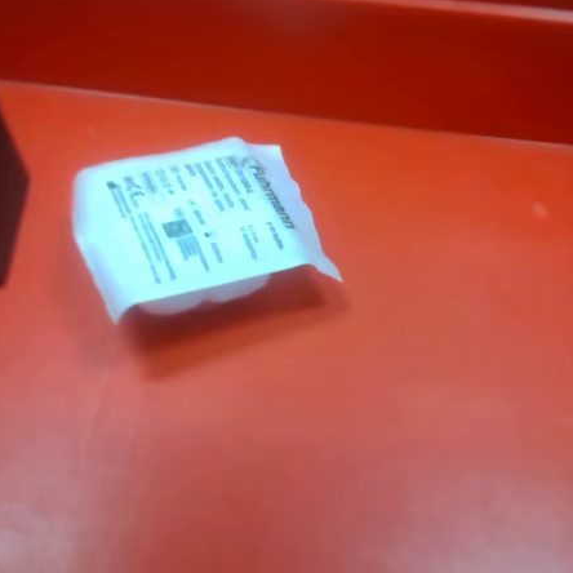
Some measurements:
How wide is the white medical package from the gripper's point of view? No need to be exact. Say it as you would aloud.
Eight centimetres.
